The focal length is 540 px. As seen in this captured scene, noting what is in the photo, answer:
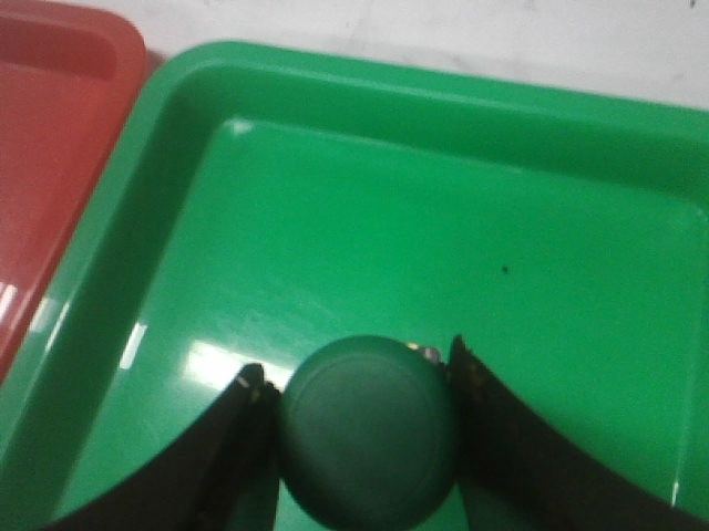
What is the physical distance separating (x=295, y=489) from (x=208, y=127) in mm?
191

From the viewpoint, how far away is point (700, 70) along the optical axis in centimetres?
24.0

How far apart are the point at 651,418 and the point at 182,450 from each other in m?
0.178

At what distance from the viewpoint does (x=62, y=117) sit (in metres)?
0.276

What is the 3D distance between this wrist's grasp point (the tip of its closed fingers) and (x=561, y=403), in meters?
0.114

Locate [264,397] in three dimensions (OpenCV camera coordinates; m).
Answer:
(-0.016, 0.026, 0.100)

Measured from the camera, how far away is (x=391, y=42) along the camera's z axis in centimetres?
26.6

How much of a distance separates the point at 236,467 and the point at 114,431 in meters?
0.154

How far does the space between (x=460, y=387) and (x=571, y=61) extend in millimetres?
202

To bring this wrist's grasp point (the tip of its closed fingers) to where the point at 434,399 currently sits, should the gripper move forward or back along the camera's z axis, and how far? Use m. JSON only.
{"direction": "back", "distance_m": 0.017}

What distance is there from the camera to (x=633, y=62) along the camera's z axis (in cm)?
24.5

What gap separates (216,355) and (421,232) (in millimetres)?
98

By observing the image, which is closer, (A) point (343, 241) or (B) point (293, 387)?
(B) point (293, 387)

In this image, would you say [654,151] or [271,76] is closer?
[654,151]

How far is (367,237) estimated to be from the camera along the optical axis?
0.765 feet

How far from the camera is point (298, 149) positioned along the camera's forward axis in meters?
0.250

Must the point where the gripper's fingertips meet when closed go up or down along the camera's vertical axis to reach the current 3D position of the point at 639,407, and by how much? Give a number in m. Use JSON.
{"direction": "down", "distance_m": 0.024}

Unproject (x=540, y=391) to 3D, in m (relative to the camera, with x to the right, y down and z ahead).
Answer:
(0.070, 0.051, 0.203)

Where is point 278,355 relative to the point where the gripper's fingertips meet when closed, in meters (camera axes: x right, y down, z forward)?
(-0.032, 0.009, 0.103)

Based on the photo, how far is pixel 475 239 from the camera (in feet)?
0.742

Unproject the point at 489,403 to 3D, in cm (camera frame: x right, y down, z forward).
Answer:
(2.3, 2.5, 9.2)

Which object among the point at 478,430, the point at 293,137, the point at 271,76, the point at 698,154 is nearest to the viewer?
the point at 478,430

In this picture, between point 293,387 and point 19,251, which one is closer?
point 293,387

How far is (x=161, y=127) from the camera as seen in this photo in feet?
0.762

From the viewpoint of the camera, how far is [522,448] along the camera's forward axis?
0.257ft

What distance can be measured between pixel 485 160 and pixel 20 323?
0.194 metres

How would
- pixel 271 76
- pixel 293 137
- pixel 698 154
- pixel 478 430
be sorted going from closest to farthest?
1. pixel 478 430
2. pixel 698 154
3. pixel 271 76
4. pixel 293 137
